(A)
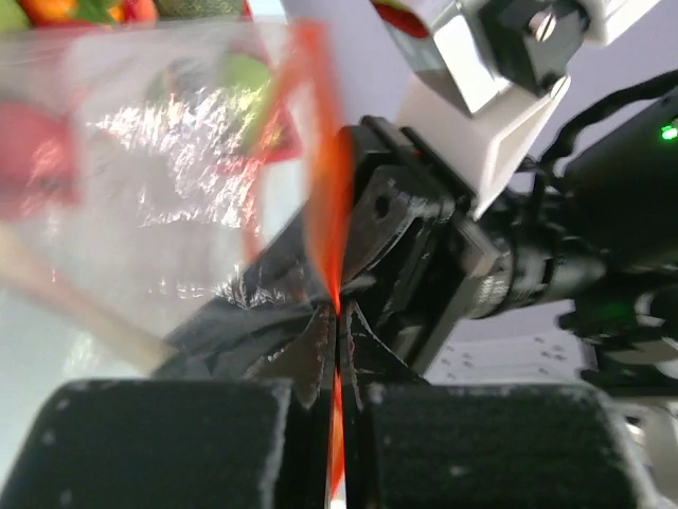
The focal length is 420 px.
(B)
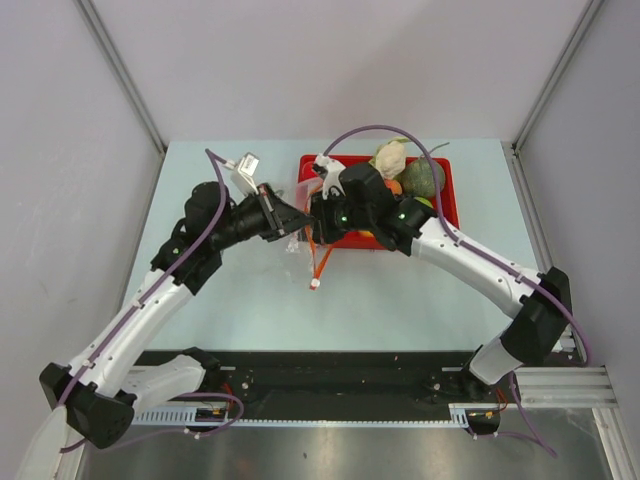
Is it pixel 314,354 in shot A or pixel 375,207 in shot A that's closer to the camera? pixel 314,354 in shot A
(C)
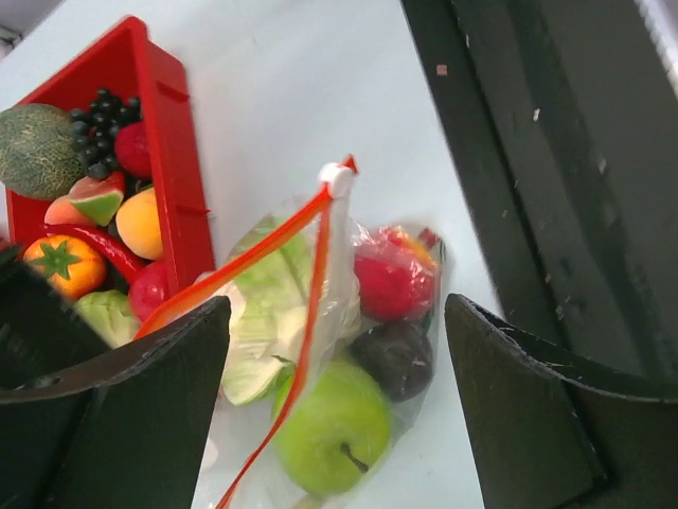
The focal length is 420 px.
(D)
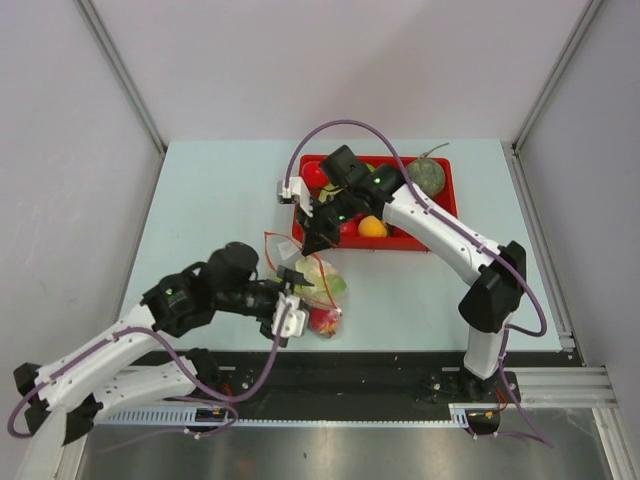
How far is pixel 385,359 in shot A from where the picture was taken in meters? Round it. 0.09 m
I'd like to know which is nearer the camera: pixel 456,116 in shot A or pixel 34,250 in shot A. pixel 456,116 in shot A
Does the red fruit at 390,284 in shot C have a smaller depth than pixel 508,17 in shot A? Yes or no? no
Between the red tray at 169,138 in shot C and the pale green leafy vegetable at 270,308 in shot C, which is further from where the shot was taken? the red tray
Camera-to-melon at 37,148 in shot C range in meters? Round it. 0.48 m
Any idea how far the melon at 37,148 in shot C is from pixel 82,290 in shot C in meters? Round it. 0.18 m
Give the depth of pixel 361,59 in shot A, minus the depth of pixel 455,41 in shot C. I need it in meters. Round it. 0.40 m
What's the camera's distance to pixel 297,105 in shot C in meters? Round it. 0.43 m
